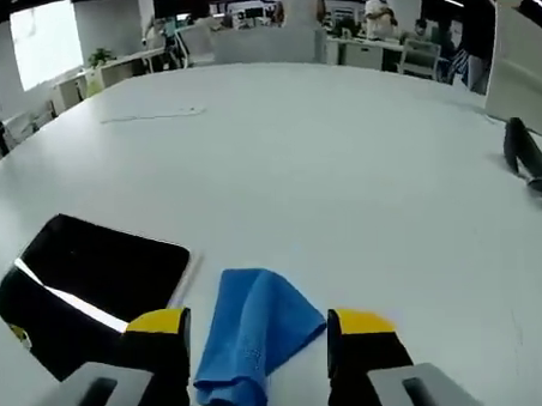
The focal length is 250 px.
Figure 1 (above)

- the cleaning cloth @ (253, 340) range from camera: 13 cm
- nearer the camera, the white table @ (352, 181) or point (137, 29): the white table @ (352, 181)
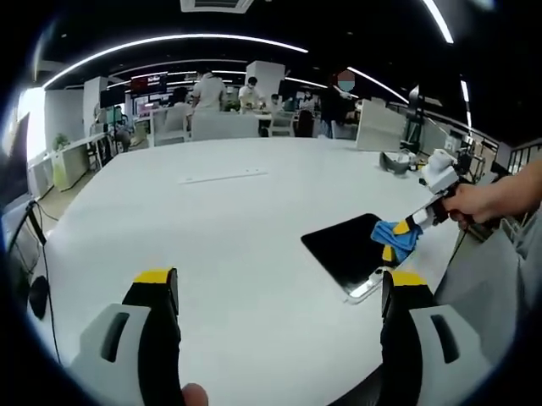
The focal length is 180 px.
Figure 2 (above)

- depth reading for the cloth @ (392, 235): 32 cm
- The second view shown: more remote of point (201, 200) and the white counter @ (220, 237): point (201, 200)
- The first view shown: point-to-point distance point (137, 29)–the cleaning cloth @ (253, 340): 654 cm
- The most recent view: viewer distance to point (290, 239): 34 cm
